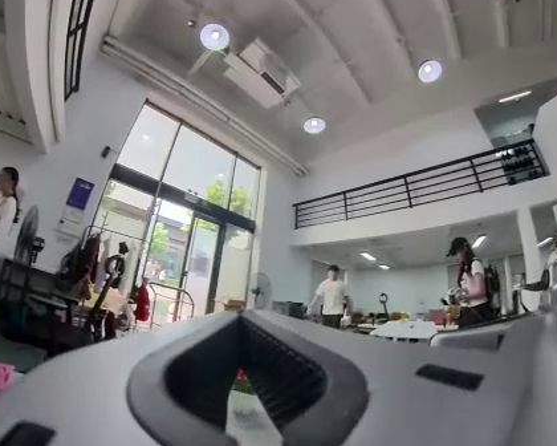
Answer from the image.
Operator: Check whether point (415, 305) lies at a greater depth than point (361, 56).
Robot: yep
Operator: please estimate depth for point (154, 231)
(in m) No need to be exact.
Robot: I'd say 3.1 m.
Operator: Judging from the image, how far is point (382, 106) from point (154, 231)? (in m) No need to be exact.
Robot: It's about 6.1 m.
